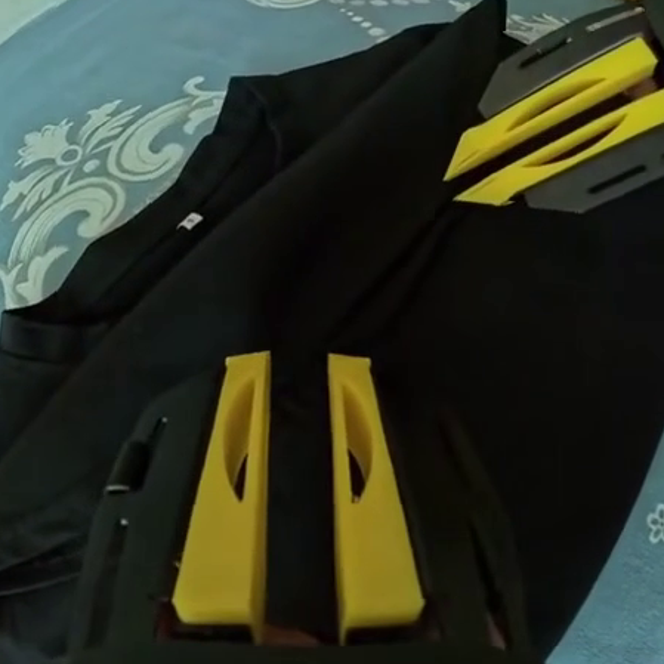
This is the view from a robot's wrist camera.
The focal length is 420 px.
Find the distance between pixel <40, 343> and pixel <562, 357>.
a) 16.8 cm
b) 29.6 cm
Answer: b
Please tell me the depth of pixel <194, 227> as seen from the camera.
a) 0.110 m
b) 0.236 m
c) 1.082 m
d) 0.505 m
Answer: b
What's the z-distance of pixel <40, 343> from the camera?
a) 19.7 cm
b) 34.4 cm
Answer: a
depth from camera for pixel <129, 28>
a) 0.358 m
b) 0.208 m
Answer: a
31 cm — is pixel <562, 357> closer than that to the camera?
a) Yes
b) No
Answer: a
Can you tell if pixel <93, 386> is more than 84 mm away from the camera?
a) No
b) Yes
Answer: b
